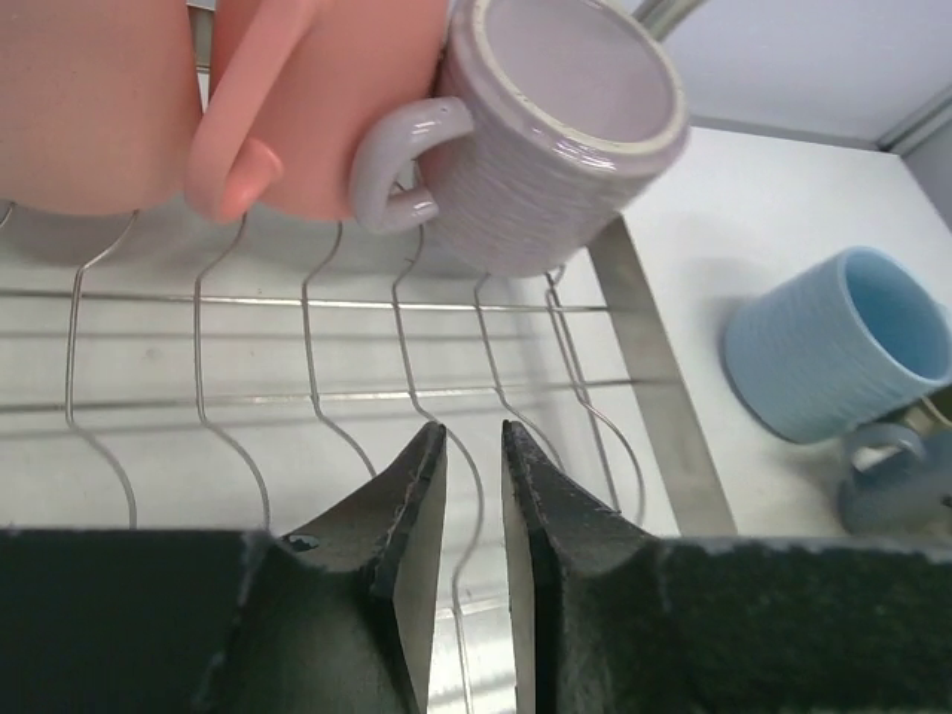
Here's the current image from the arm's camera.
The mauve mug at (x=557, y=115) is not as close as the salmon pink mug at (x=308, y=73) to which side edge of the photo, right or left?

left

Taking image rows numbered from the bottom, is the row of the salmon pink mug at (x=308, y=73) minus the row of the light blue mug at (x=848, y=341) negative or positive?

positive

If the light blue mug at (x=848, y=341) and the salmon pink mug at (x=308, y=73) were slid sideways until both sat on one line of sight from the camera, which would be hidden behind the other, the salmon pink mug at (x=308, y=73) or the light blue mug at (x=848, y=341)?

the light blue mug

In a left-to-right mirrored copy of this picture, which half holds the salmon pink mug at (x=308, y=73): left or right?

right

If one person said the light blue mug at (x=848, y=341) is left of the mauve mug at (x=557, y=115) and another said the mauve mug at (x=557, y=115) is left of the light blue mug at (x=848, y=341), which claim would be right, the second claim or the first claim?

the second claim

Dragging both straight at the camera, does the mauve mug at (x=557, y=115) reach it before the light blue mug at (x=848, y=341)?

yes

